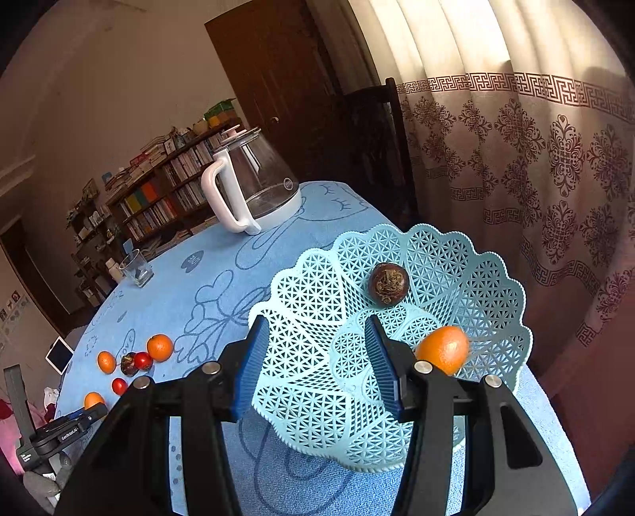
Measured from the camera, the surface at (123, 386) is 0.233m away.
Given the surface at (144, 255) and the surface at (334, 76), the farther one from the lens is the surface at (144, 255).
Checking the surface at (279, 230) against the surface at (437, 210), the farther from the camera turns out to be the surface at (437, 210).
